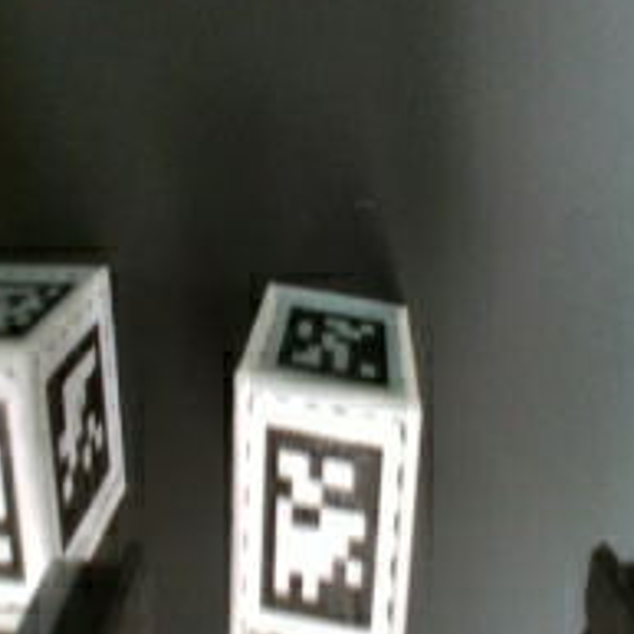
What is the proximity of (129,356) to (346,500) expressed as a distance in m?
0.059

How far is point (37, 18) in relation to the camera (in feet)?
0.356

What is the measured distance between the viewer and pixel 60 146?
0.370 ft

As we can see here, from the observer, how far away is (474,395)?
0.376 feet

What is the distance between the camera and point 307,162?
0.109m

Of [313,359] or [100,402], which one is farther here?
[100,402]

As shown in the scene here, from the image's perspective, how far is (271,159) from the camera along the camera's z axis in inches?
4.31

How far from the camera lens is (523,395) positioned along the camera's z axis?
0.114 meters

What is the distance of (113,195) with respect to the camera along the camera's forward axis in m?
0.114

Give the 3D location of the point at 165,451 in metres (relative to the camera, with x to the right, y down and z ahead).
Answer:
(-0.035, 0.018, 0.123)

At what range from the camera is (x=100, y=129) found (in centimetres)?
11.1

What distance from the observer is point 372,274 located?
11.2cm

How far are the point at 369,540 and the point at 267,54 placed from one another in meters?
0.058

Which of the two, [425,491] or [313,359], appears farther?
[425,491]

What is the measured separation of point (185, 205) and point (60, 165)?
2.7 cm

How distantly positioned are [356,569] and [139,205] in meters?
0.064

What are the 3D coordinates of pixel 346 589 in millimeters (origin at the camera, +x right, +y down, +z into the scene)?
(5, 27, 91)

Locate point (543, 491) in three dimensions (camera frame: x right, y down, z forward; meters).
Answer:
(0.052, 0.022, 0.117)

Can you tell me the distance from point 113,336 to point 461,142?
0.080 m
